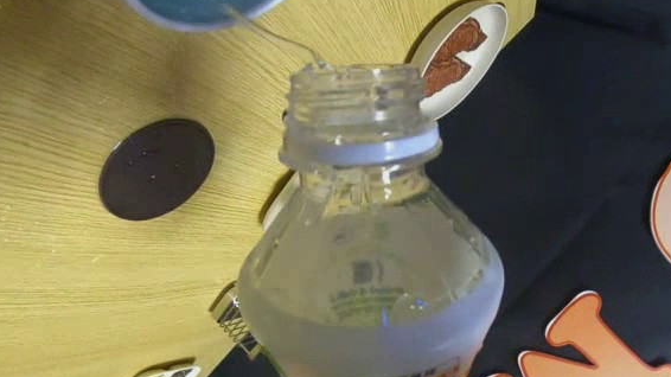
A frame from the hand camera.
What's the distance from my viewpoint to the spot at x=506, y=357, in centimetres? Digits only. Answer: 51.5
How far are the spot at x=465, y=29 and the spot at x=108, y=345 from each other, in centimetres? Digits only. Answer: 70.3
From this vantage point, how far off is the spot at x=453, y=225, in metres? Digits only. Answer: 0.079
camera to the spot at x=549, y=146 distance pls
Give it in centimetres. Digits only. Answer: 58.6
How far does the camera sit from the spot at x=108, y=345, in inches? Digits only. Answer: 18.0
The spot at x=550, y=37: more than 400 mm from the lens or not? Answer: yes
